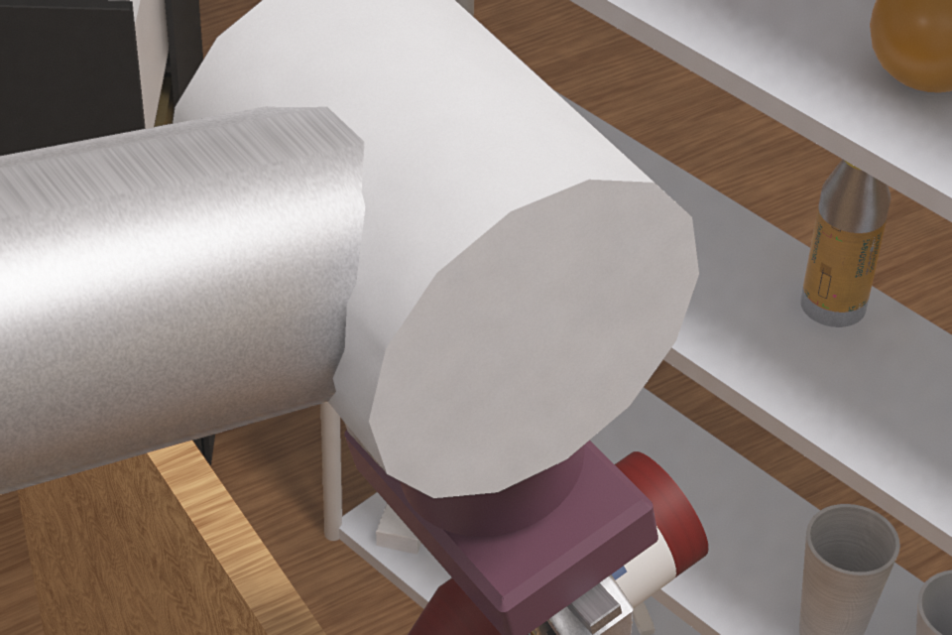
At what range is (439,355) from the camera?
0.509 m

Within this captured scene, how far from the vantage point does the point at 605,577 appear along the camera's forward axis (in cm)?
64.1

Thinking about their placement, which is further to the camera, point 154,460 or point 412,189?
point 154,460

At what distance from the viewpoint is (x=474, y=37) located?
1.813 ft

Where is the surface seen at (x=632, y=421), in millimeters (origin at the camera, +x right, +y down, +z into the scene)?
(135, 90, 1753)

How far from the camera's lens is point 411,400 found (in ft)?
1.684

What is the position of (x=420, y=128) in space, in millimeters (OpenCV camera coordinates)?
(-14, -48, 514)

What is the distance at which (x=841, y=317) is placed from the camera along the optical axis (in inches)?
57.85

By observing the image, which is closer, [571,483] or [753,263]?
[571,483]

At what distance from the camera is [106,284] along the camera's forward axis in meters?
0.469

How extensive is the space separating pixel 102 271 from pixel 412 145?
0.089 meters

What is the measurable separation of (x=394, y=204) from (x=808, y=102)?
0.789 m

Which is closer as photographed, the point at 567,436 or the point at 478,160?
the point at 478,160

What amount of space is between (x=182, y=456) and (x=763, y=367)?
0.663 m

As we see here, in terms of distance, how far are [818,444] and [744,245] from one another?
20.9cm

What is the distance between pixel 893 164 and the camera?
1.210 metres

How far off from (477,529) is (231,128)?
173mm

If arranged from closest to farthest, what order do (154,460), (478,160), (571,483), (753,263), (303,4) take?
(478,160)
(303,4)
(571,483)
(154,460)
(753,263)

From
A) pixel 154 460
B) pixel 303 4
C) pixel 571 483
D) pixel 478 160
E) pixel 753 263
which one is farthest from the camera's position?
pixel 753 263

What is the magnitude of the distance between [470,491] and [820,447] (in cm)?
86.9

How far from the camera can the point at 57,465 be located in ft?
1.581

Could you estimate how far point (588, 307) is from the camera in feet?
1.746

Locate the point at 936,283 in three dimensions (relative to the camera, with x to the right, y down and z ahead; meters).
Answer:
(0.524, -0.039, 2.303)
